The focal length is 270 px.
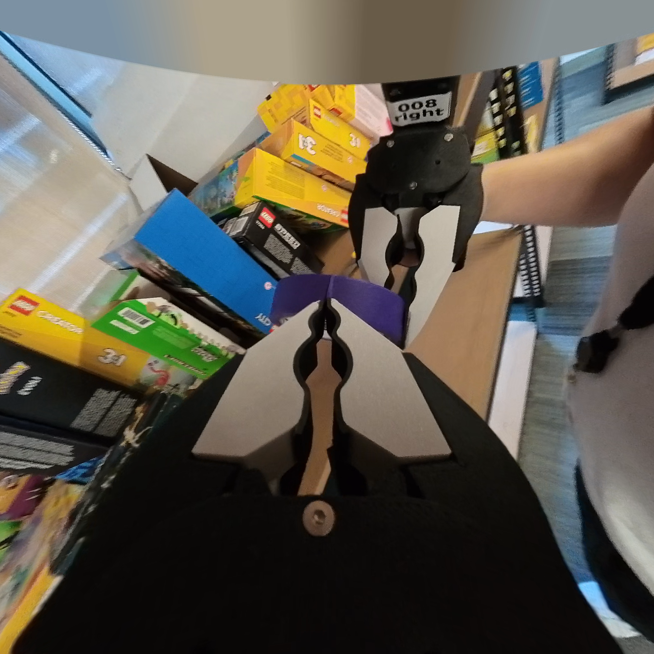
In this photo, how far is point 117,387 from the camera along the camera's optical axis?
0.403 m

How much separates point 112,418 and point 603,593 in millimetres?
776

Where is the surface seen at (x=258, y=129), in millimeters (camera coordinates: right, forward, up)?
(-127, 505, 363)

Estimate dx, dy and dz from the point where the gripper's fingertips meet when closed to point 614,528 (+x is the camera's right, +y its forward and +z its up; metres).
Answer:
(0.251, 0.086, -0.190)

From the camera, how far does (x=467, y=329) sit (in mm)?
812

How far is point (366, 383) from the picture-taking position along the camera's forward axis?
3.30 inches

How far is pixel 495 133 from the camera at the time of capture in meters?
0.713

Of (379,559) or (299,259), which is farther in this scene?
(299,259)

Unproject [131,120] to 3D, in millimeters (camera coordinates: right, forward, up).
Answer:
(-366, 515, 388)

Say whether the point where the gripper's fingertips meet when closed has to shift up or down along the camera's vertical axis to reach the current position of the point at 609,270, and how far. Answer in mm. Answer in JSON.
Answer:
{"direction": "up", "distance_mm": 32}

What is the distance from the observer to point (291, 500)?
53 mm

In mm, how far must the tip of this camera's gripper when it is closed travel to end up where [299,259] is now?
278

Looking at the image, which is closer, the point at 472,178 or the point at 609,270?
the point at 472,178

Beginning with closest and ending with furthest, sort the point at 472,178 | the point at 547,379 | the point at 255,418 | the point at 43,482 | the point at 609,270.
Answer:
the point at 255,418, the point at 472,178, the point at 609,270, the point at 43,482, the point at 547,379

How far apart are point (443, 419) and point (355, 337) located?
4.3cm

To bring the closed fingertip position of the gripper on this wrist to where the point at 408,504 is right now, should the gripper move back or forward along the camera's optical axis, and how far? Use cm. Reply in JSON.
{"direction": "back", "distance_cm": 10.1}

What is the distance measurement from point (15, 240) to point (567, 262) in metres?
2.031

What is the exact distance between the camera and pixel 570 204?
11.17 inches

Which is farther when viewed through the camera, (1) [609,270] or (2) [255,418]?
(1) [609,270]

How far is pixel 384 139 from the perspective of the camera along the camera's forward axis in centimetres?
20.9

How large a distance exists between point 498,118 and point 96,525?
981 millimetres

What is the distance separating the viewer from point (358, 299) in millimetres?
154

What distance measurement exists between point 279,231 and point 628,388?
38.5 cm

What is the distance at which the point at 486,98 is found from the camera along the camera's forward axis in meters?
0.549

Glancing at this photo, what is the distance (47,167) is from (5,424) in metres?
0.532

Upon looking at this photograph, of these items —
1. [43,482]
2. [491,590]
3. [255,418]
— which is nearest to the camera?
[491,590]

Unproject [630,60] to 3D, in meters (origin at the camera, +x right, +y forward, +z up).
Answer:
(1.956, 1.767, 1.715)
